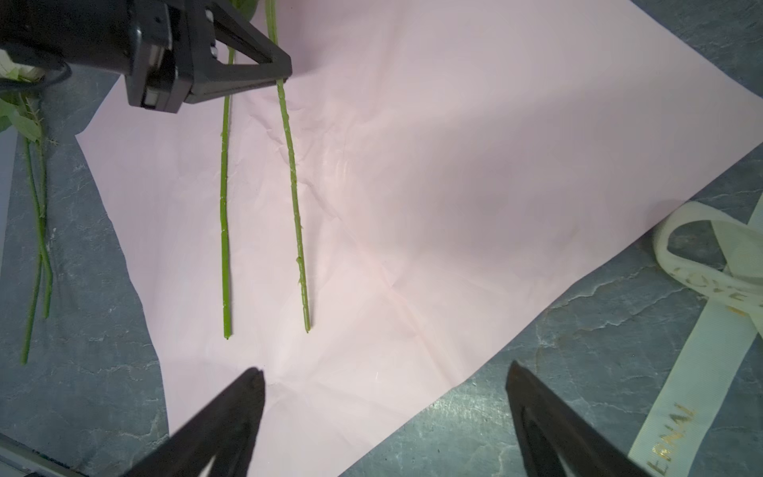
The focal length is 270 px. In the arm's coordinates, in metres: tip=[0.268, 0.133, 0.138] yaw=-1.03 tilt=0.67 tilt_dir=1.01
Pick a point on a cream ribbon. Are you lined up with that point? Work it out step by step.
Cream ribbon: pixel (702, 372)
Going straight down, the gripper lands at: (436, 317)
Error right in the image ≈ 0.156 m
Error up in the image ≈ -0.022 m
Image right, in the arm's axes = (cos(yaw), sin(yaw)) = (cos(-1.03), sin(-1.03)) = (0.515, -0.857)
Image up, in the arm's axes = (-sin(yaw), cos(yaw)) = (0.857, 0.515)
Move = error right * image right + error up * image up = 0.156 * (0.515, -0.857) + (-0.022) * (0.857, 0.515) = (0.061, -0.145) m
Target = tip + move = (0.268, 0.133) + (0.061, -0.145) = (0.329, -0.012) m
Distance to move = sqrt(0.061^2 + (-0.145)^2) = 0.157 m
Lined up (within 0.02 m)? 0.157 >= 0.02, so no
